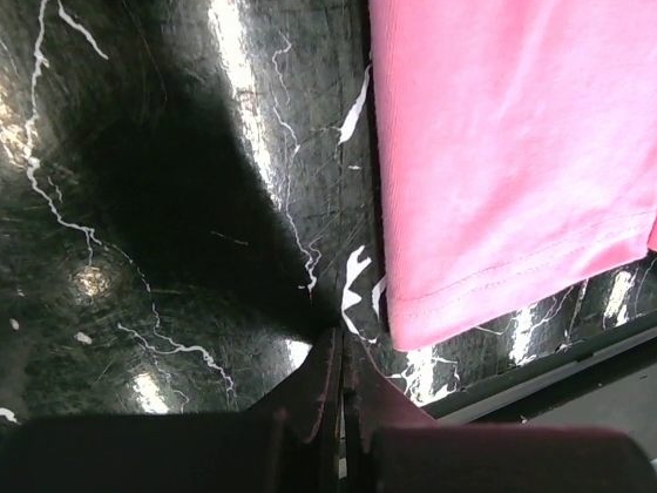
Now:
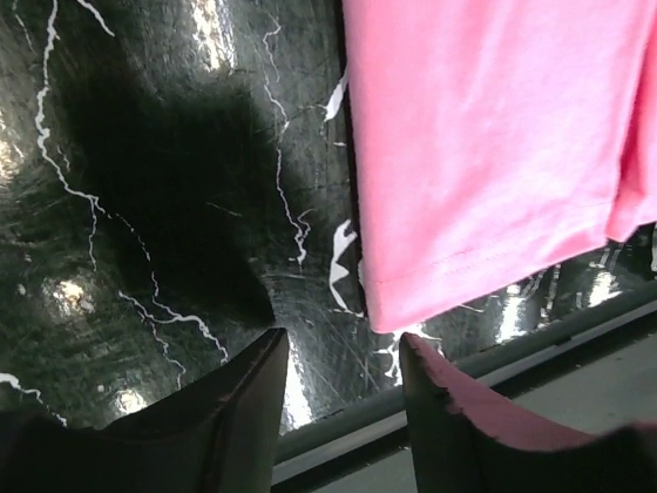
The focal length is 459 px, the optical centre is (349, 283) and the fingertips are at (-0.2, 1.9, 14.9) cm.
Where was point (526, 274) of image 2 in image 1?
[559, 288]
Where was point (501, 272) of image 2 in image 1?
[533, 287]
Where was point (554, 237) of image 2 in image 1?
[591, 249]
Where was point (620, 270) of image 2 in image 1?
[650, 286]
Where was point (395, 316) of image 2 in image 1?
[420, 334]
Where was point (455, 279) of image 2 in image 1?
[484, 296]
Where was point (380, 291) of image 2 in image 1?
[404, 309]
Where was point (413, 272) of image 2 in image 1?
[439, 290]
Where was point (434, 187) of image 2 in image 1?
[464, 200]
